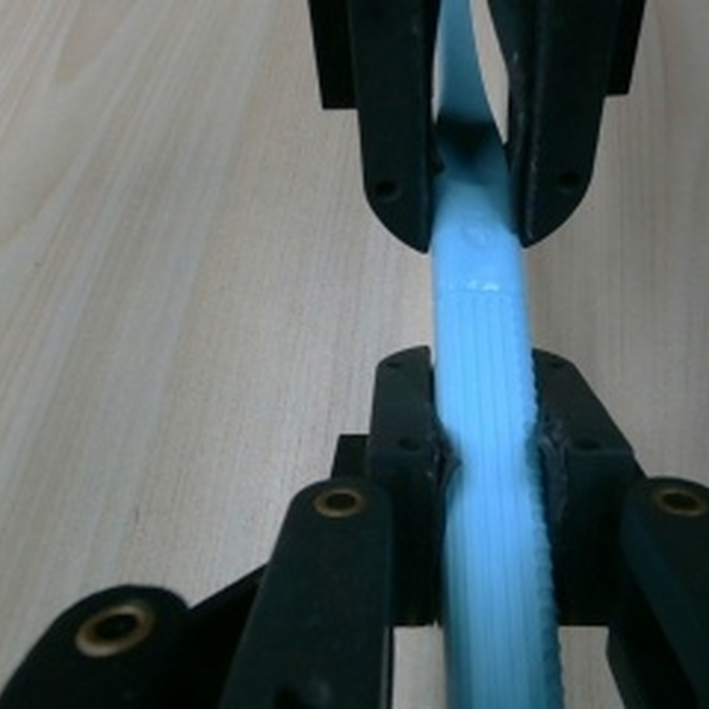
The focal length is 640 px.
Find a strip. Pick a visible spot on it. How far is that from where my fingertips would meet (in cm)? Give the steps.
Where the fingertips would meet: pixel (474, 397), depth ≈ 11.4 cm
Strip: pixel (483, 429), depth ≈ 8.0 cm
Ahead = object depth - fingertip depth = 8.0 - 11.4 = -3.4 cm
Right of the fingertips ≈ -0.2 cm
Down from the fingertips ≈ 0.2 cm
Total distance = √(ahead² + right² + down²) = √((-3.4)² + (-0.2)² + 0.2²) = 3.4 cm
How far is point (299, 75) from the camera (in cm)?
18.9
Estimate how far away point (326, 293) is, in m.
0.153
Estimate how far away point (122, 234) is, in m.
0.169
